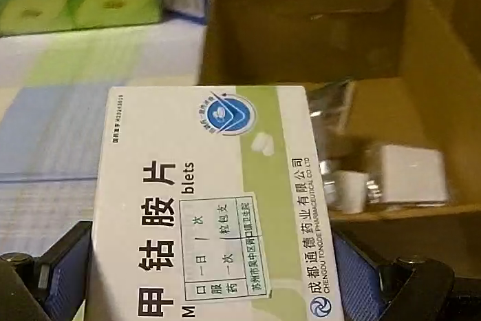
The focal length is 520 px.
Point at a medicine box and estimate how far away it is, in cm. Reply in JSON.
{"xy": [215, 227], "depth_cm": 12.2}
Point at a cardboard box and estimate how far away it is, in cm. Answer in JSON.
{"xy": [476, 83], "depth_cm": 35.2}
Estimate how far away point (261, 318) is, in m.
0.11
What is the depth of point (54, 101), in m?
0.60
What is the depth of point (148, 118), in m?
0.14
